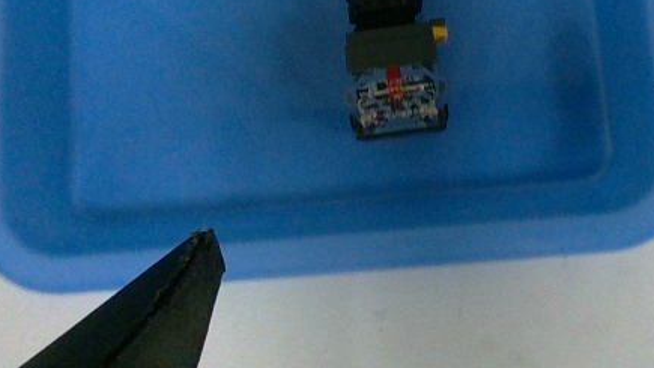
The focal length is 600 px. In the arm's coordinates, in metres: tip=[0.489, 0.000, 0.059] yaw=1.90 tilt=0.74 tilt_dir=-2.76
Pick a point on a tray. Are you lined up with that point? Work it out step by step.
Tray: at (157, 72)
Spot straight below the gripper: (433, 241)
Offset right in the image ≈ -0.115 m
Offset up in the image ≈ 0.066 m
Image right, in the arm's axes = (cos(yaw), sin(yaw)) = (cos(1.90), sin(1.90)) = (-0.323, 0.946)
Image up, in the arm's axes = (-sin(yaw), cos(yaw)) = (-0.946, -0.323)
Move = offset right × image right + offset up × image up = -0.115 × (-0.323, 0.946) + 0.066 × (-0.946, -0.323) = (-0.025, -0.130) m
Goal = tip + move = (0.489, 0.000) + (-0.025, -0.130) = (0.464, -0.130) m
Length of the move = √((-0.025)² + (-0.130)²) = 0.132 m
Lined up (within 0.02 m)? 0.132 ≥ 0.02, so no
